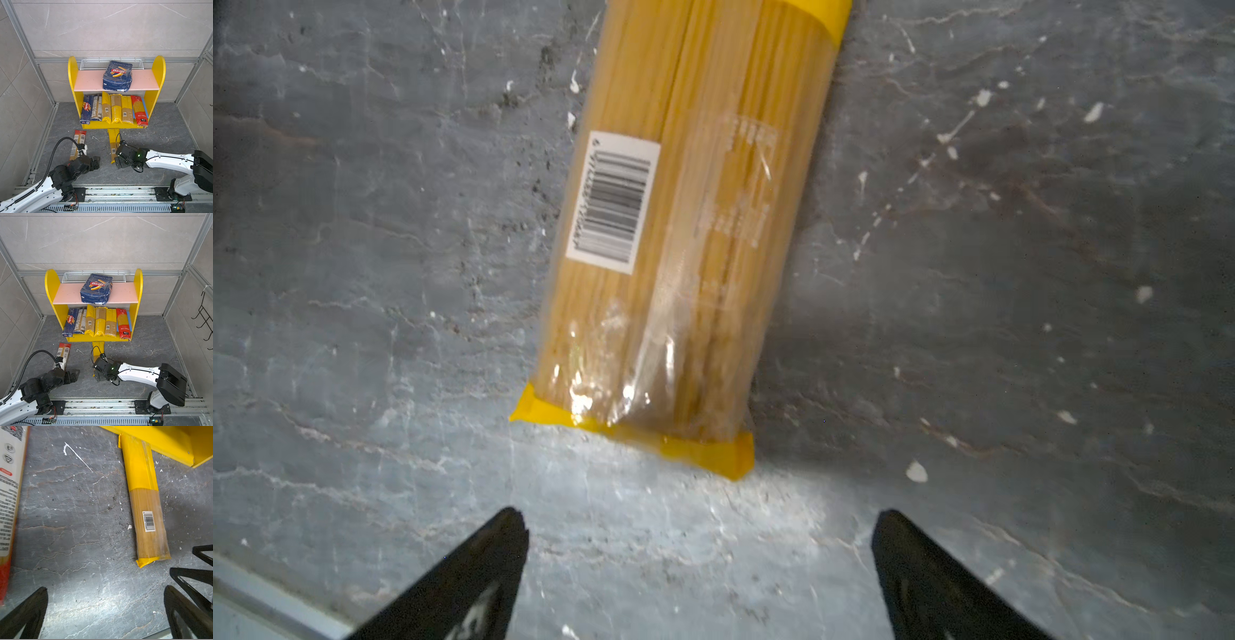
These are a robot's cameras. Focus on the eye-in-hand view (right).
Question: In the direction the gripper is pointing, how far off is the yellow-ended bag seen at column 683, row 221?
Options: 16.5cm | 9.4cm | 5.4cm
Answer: 5.4cm

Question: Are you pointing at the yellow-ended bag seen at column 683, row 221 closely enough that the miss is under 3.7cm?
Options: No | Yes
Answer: No

